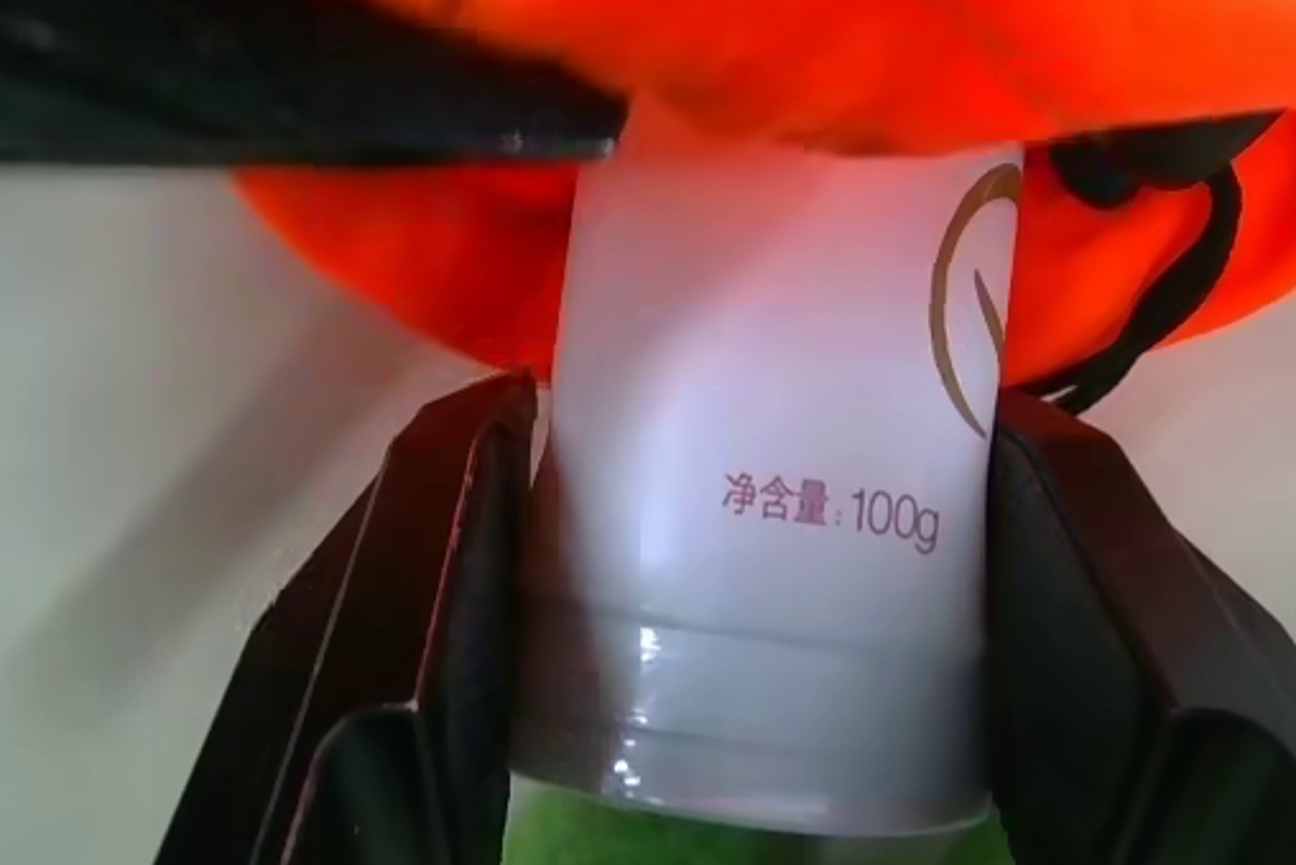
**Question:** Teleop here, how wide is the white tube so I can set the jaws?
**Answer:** Approximately 35mm

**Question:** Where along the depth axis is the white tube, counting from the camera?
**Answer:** Approximately 72mm

